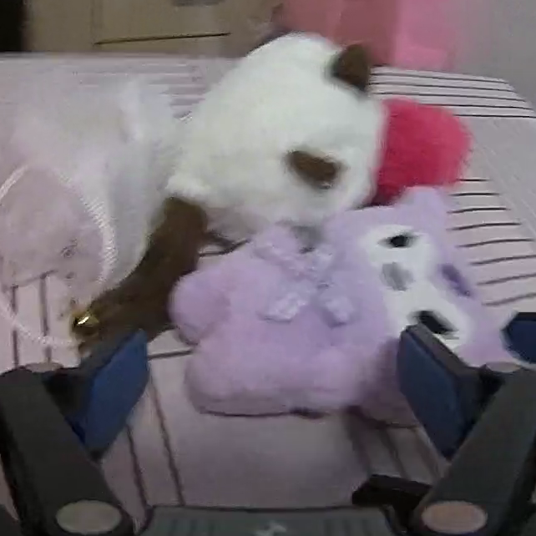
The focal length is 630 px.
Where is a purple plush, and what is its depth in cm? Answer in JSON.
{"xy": [310, 320], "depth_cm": 17.3}
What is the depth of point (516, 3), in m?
0.601
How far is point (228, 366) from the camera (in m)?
0.165
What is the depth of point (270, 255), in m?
0.186
